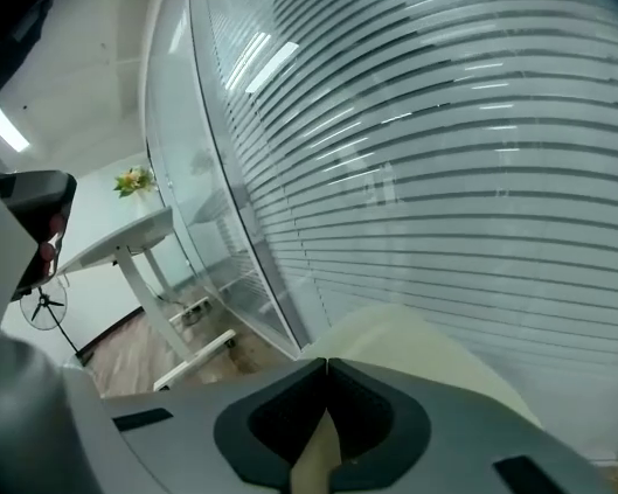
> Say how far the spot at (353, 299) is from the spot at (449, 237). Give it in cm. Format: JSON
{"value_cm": 20.7}
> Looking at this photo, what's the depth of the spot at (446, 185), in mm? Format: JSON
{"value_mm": 137}
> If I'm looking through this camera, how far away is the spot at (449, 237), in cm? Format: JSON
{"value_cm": 15.2}
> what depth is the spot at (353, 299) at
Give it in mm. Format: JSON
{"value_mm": 314}
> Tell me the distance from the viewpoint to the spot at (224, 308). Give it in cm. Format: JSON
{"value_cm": 128.7}
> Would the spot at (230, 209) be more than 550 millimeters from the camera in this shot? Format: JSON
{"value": false}
